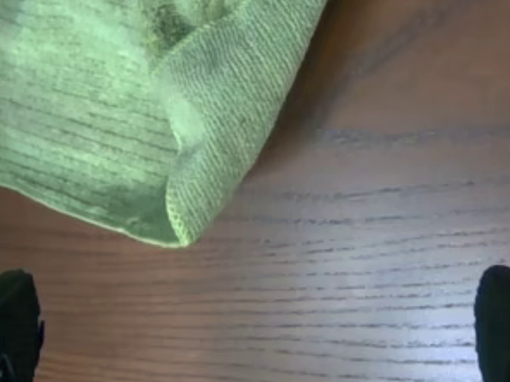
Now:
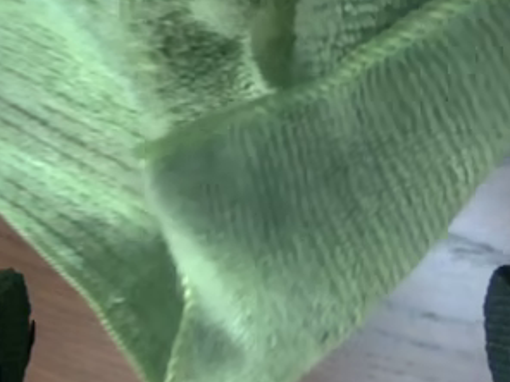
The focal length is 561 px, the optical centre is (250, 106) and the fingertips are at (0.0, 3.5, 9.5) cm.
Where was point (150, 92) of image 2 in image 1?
[155, 57]
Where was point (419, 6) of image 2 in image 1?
out of view
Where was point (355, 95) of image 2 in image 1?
[248, 8]
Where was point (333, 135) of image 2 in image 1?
[239, 28]
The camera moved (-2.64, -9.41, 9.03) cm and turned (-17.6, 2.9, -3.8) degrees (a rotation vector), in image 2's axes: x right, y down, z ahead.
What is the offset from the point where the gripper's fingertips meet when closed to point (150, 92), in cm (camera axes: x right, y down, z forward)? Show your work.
In image 1: (155, 57)
Lens distortion: small
Corrected for the turn = (155, 57) rotated by (17.6, -2.9, 3.8) degrees = (126, -137)
Parallax in y = -137 - 92 = -229 px
Pixels from centre = -137 - 106 = -243 px
Depth = (focal length * move down - pixels from centre * move ahead) / parallax = (561 * (-9.41) - (-243) * 9.03) / (-229) = (-5279.01 - (-2194.29)) / (-229) = -3084.72 / (-229) = 13.5 cm
Right of the camera = (x - centre x) * depth / focal length = (150 - 250) * 13.5 / 561 = -2.4 cm
Down from the camera = (y - centre y) * depth / focal length = (92 - 106) * 13.5 / 561 = -0.3 cm
Offset = (right, down, depth) - fingertips = (-2.4, -0.3, 13.5) - (0.0, 3.5, 9.5) = (-2.4, -3.8, 4.0) cm
Between the fingers? no
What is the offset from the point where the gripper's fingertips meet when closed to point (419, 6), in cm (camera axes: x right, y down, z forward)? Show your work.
In image 1: out of view, so can't triangulate
Estimated depth ≈ 9.3 cm
Right of the camera = (x - centre x) * depth / focal length = (419 - 250) * 9.3 / 561 = 2.8 cm
Down from the camera = (y - centre y) * depth / focal length = (6 - 106) * 9.3 / 561 = -1.7 cm
Offset = (right, down, depth) - fingertips = (2.8, -1.7, 9.3) - (0.0, 3.5, 9.5) = (2.8, -5.2, -0.2) cm
Between the fingers? no
